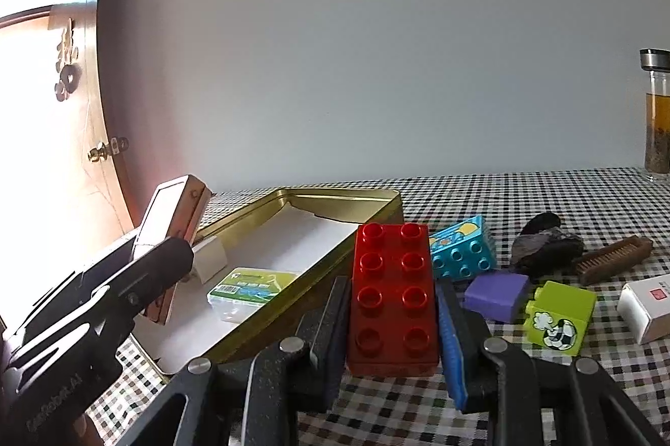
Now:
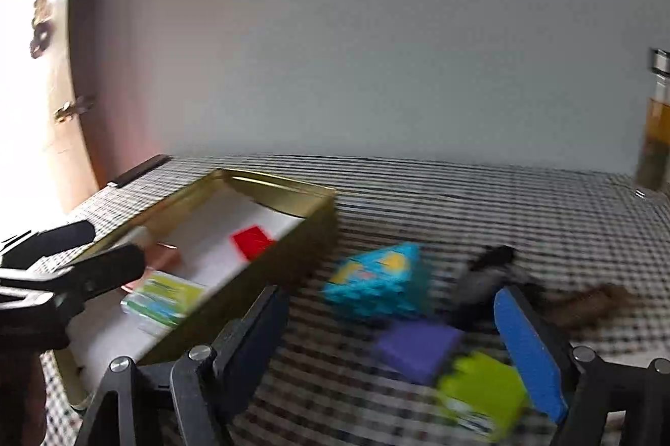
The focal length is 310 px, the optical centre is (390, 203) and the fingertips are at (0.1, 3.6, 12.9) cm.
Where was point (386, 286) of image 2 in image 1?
[466, 247]
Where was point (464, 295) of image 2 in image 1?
[524, 250]
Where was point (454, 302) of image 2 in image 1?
[515, 261]
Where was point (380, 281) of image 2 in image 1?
[461, 244]
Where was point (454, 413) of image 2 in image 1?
[540, 333]
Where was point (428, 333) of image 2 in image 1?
[505, 279]
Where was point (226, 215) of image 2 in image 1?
[292, 226]
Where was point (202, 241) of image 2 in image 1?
[274, 247]
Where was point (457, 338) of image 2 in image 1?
[528, 281]
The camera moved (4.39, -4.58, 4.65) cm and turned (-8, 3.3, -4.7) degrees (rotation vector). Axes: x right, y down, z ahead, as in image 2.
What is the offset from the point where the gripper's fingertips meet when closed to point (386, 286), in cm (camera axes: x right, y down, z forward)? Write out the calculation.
Same point in image 1: (466, 247)
Lens distortion: small
Without the rotation = (466, 247) rotated by (8, -3.3, 4.7) degrees = (445, 208)
Parallax in y = 208 - 286 = -78 px
Pixels from centre = 208 - 203 = 5 px
Depth = (focal length * move down - pixels from centre * move ahead) / parallax = (310 * (-4.58) - 5 * 4.65) / (-78) = (-1419.8 - 23.25) / (-78) = -1443.05 / (-78) = 18.5 cm
Right of the camera: about -0.2 cm
Down from the camera: about 5.1 cm
From the fingertips = (right, down, depth) - fingertips = (-0.2, 5.1, 18.5) - (0.1, 3.6, 12.9) = (-0.3, 1.5, 5.6) cm
If I closed now, would that point be between the fingertips? no
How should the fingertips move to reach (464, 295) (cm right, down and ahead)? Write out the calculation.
Same point in image 1: (524, 250)
Lens distortion: small
Without the rotation = (524, 250) rotated by (8, -3.3, 4.7) degrees = (499, 216)
Parallax in y = 216 - 295 = -79 px
Pixels from centre = 216 - 203 = 13 px
Depth = (focal length * move down - pixels from centre * move ahead) / parallax = (310 * (-4.58) - 13 * 4.65) / (-79) = (-1419.8 - 60.45) / (-79) = -1480.25 / (-79) = 18.7 cm
Right of the camera: about 4.7 cm
Down from the camera: about 5.9 cm
From the fingertips = (right, down, depth) - fingertips = (4.7, 5.9, 18.7) - (0.1, 3.6, 12.9) = (4.6, 2.3, 5.8) cm
If I closed now, would that point be between the fingertips? no
